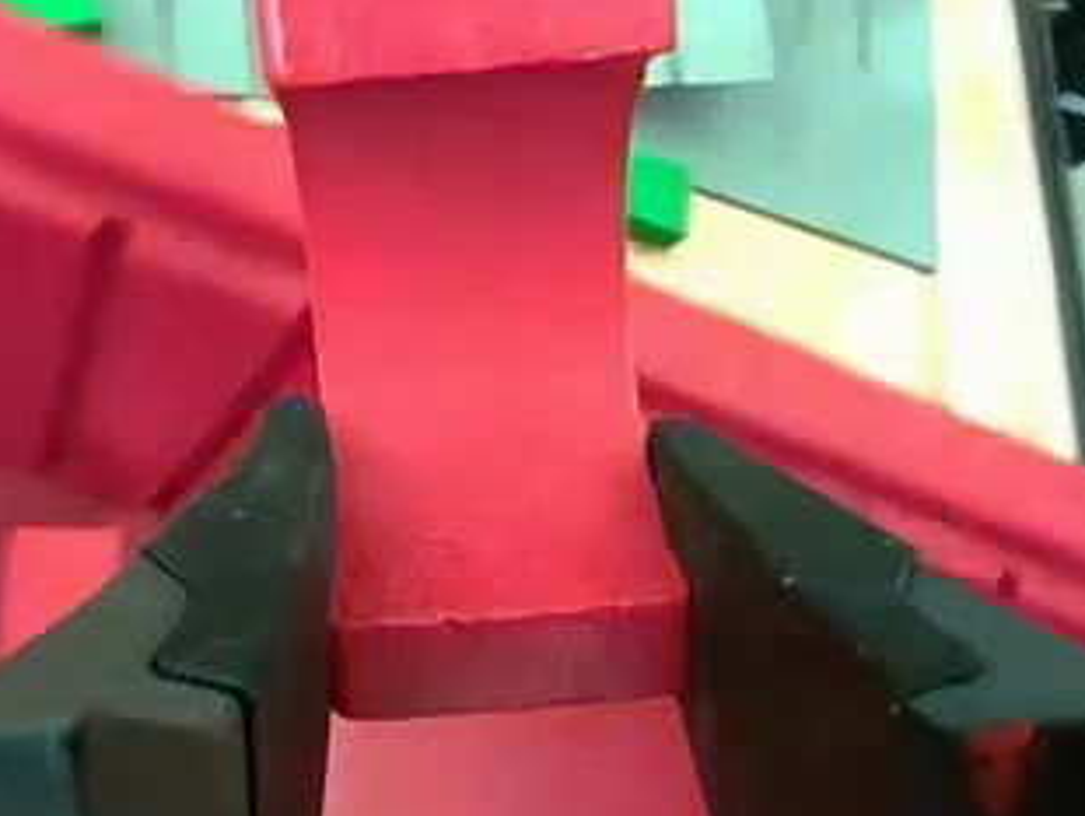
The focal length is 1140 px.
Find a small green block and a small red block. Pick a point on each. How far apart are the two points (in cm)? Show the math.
Small green block: at (656, 173), depth ≈ 42.6 cm
Small red block: at (456, 8), depth ≈ 8.0 cm
Gap across the image ≈ 9.6 cm
Depth gap = 42.6 - 8.0 = 34.6 cm
Straight-line distance = √(gap across the image² + depth gap²) = √(9.6² + 34.6²) = 35.9 cm
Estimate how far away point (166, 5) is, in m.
0.402
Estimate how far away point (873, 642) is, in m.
0.063
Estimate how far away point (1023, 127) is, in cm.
53.0
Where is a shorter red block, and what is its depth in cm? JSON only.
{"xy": [57, 558], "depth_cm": 31.6}
